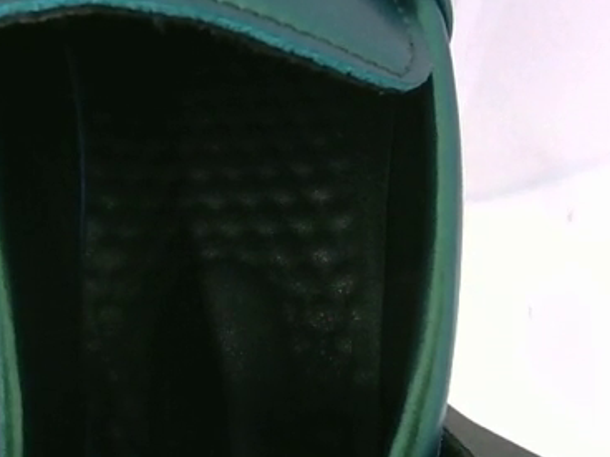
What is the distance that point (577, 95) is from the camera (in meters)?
0.371

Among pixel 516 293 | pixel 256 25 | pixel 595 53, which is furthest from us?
pixel 595 53

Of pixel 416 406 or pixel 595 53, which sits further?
pixel 595 53

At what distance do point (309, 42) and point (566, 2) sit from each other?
352 millimetres

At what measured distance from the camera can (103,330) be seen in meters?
0.123

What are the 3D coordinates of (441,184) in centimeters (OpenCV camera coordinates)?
(2.1, -0.7, 10.4)

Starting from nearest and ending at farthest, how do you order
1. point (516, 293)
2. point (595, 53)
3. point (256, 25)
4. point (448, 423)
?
point (256, 25) → point (448, 423) → point (516, 293) → point (595, 53)

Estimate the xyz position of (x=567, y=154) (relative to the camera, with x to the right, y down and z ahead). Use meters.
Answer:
(0.137, -0.038, 0.359)

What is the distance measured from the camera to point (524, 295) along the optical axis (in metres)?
0.342

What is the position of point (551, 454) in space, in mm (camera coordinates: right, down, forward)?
(120, 110, 316)

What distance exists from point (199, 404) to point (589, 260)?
0.276 m

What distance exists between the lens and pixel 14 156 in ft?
0.350

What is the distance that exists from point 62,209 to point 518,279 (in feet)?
0.904

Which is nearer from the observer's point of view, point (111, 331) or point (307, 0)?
point (307, 0)

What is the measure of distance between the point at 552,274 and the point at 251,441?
0.259 meters

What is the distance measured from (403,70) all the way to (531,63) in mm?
311

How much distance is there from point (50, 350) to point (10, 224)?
0.87 inches

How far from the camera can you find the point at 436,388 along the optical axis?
96 millimetres

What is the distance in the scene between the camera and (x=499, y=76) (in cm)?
37.7

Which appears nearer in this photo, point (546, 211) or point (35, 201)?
point (35, 201)

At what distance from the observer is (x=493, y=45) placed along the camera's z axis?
1.260 ft

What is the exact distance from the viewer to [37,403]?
9.8 centimetres

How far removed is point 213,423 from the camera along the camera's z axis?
0.416 ft
